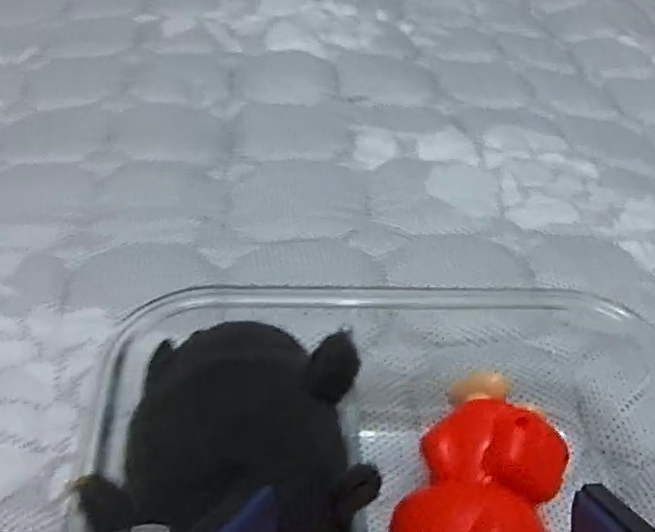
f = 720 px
Operator: What is the distance between pixel <191, 381> and pixel <170, 258>, measured point to point? In inches, please. Reply in plain English.
Robot: Somewhere around 5.3 inches.
Operator: What depth does the camera see pixel <252, 530> at? In inches, please. Reply in plain English.
Robot: That's 4.8 inches.
Operator: Determine whether pixel <511, 325> or pixel <249, 452> is closer to the camera. Reply in plain English.
Robot: Pixel <249, 452>, it seems.
Operator: depth from camera for pixel <119, 3>
In inches, please. Reply in plain English.
Robot: Roughly 22.1 inches.
Operator: Range to pixel <170, 258>? In inches, please. Reply in plain English.
Robot: About 13.0 inches from the camera.
Operator: In the actual world, pixel <249, 452> is how far from pixel <511, 325>? In inches, please. Reply in plain English.
Robot: I get 6.4 inches.
Operator: Say which is nearer to the lens: pixel <191, 381> or pixel <115, 287>. Reply in plain English.
Robot: Pixel <191, 381> is nearer the lens.
